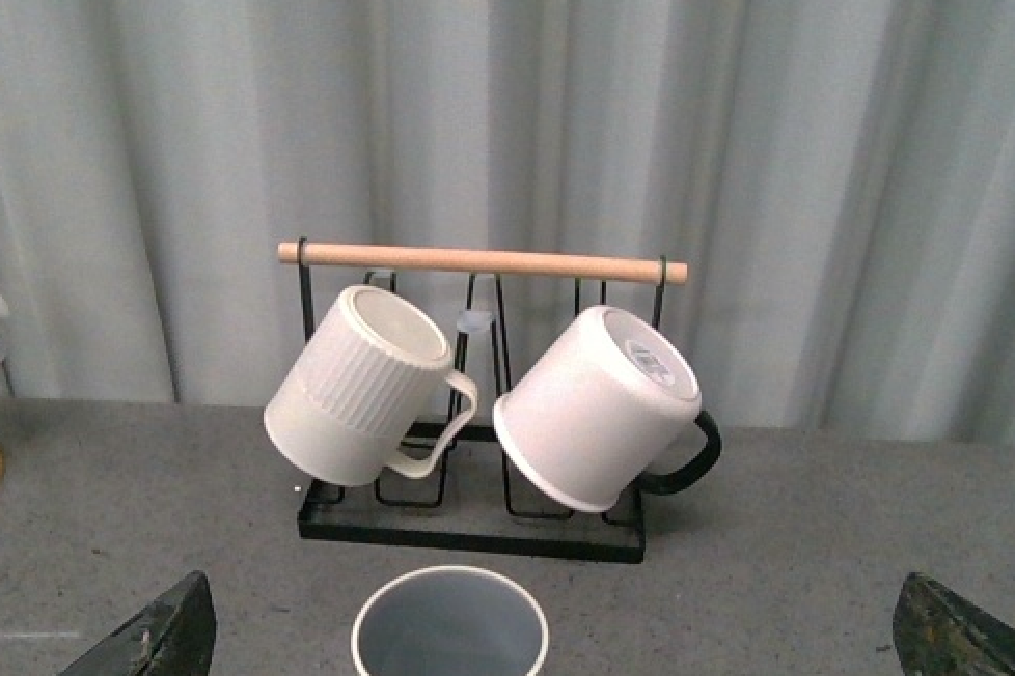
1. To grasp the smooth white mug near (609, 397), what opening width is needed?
Close to 111 millimeters.
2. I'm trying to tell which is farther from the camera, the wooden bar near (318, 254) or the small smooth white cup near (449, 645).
The wooden bar.
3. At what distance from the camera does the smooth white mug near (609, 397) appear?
Looks like 436 millimeters.
